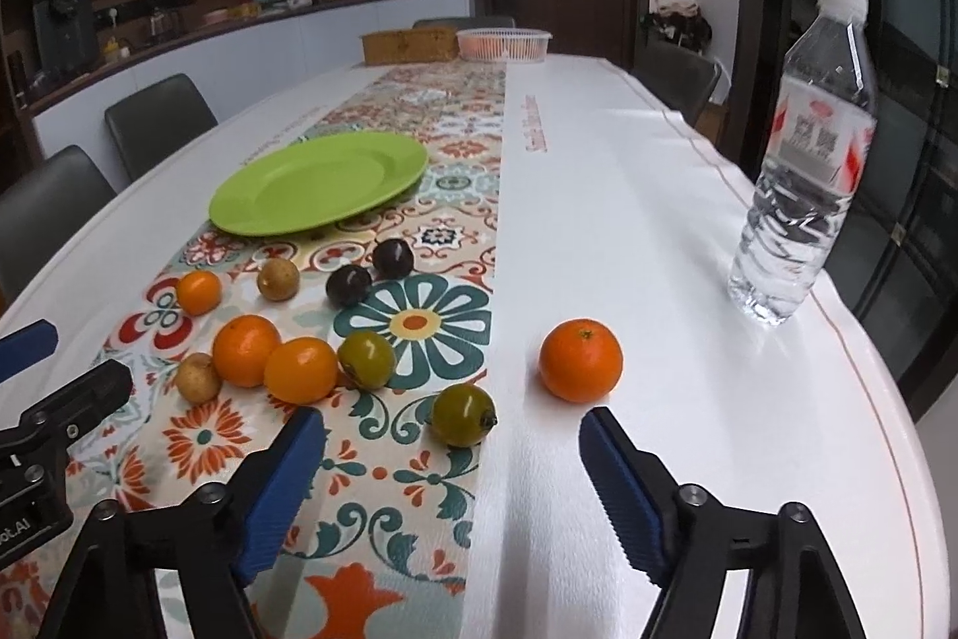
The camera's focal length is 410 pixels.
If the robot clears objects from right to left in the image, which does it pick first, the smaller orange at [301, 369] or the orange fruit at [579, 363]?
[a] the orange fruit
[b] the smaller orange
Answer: [a] the orange fruit
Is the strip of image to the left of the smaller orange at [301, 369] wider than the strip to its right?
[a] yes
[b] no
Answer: [b] no
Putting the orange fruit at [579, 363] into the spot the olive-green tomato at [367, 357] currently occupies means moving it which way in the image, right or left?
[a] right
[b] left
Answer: [b] left
